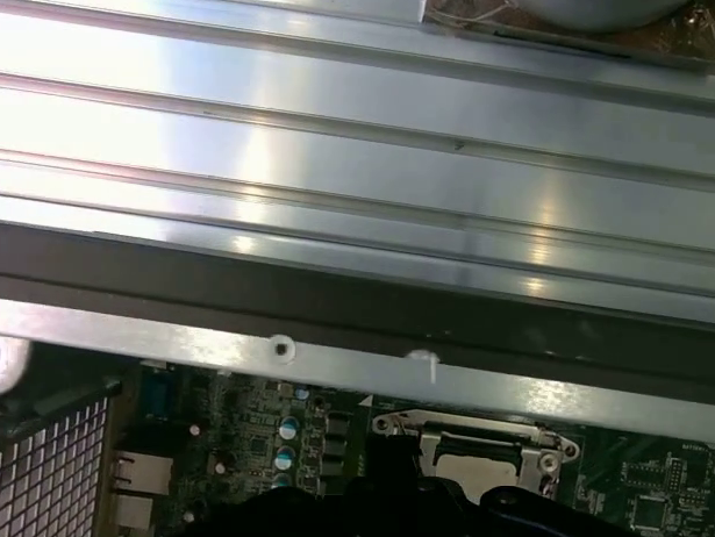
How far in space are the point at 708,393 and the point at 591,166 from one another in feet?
0.678

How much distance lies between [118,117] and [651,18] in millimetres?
283

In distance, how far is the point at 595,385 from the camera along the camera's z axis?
0.246 ft

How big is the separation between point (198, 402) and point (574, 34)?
0.892 feet

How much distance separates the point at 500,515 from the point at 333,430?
12.8 centimetres

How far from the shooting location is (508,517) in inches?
4.10

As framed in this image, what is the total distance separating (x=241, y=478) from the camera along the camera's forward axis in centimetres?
22.7

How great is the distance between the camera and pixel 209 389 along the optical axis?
227 mm

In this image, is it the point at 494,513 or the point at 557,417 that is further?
the point at 494,513

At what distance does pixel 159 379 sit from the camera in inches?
8.73

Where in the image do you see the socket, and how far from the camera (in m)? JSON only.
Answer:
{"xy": [478, 457], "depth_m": 0.220}

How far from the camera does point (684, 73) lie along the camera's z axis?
0.251 meters

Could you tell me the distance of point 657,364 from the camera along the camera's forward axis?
0.242ft

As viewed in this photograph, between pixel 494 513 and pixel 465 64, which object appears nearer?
pixel 494 513

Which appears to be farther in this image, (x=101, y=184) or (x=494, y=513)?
(x=101, y=184)

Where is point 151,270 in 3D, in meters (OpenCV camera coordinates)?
(-0.033, 0.000, 0.074)

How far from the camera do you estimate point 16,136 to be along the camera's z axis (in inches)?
9.46

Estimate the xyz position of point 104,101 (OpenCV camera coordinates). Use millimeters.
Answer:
(-134, -88, 243)
